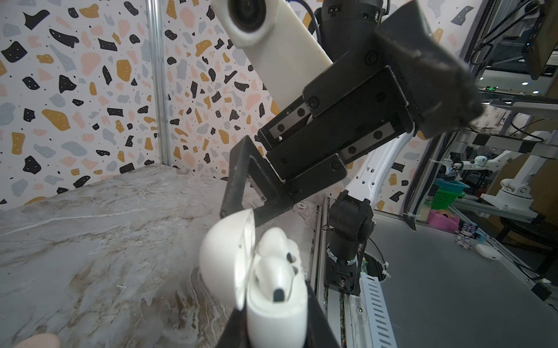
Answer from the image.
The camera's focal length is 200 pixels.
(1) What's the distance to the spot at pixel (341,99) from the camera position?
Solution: Approx. 0.132m.
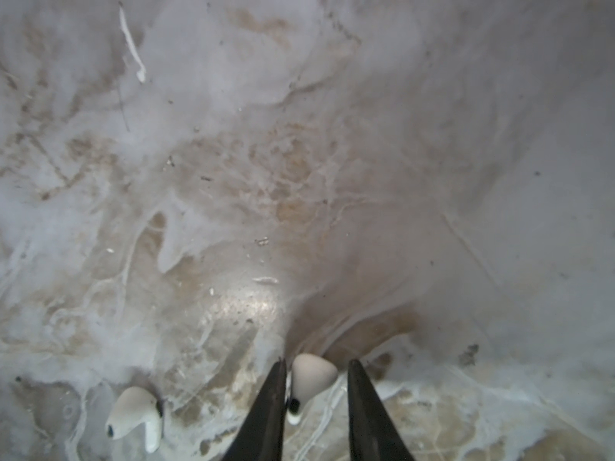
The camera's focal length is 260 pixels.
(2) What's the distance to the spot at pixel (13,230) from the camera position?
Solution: Approx. 0.103m.
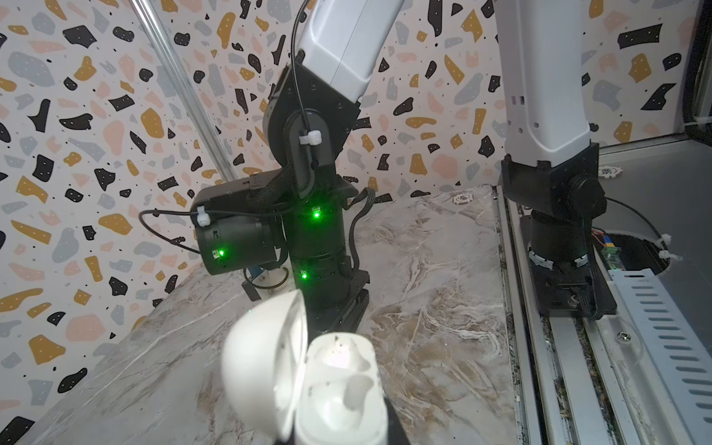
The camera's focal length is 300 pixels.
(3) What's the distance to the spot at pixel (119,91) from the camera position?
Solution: Approx. 0.668m.
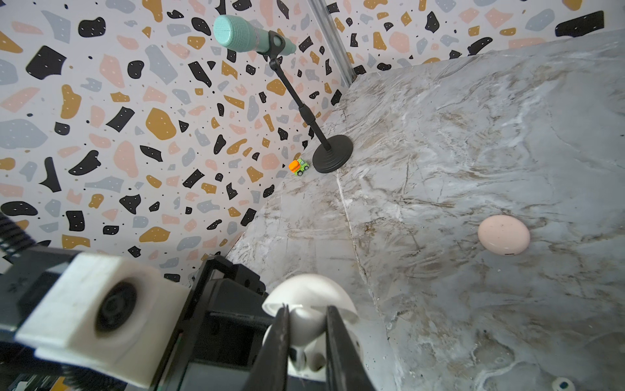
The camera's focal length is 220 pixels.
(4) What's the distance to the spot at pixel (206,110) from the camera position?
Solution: Approx. 0.562m.
